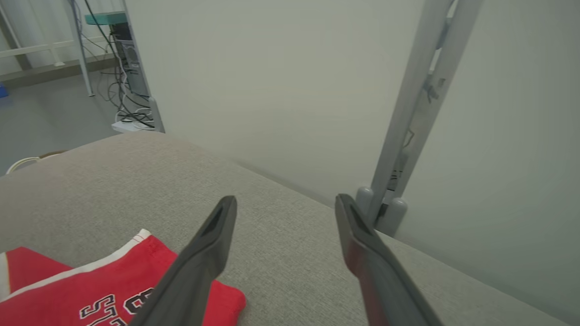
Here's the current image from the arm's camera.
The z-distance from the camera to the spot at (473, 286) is 266 mm.
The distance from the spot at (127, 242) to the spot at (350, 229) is 281 mm.
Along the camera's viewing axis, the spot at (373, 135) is 534 mm out.
